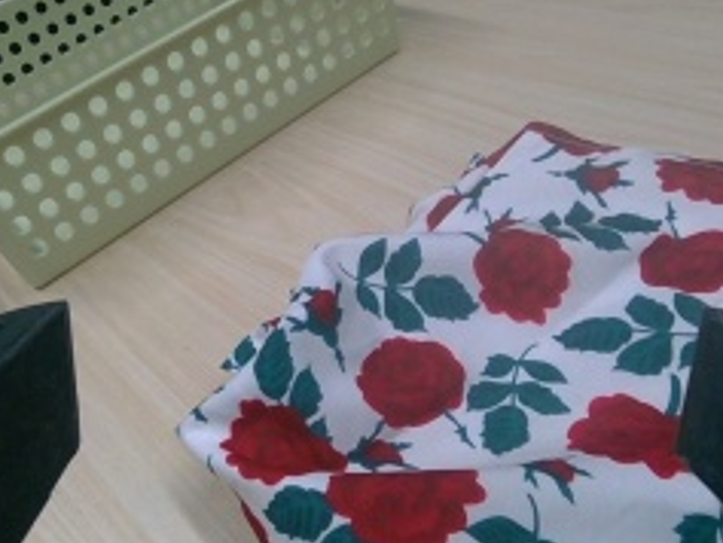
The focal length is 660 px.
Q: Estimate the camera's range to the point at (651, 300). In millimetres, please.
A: 223 millimetres
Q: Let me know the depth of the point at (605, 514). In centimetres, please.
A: 17 centimetres
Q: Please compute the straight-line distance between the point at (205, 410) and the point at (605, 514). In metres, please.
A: 0.12 metres
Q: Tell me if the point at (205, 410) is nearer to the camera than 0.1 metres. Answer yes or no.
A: No
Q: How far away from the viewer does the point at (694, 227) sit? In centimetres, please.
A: 24 centimetres
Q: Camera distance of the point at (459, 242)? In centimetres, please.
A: 23 centimetres
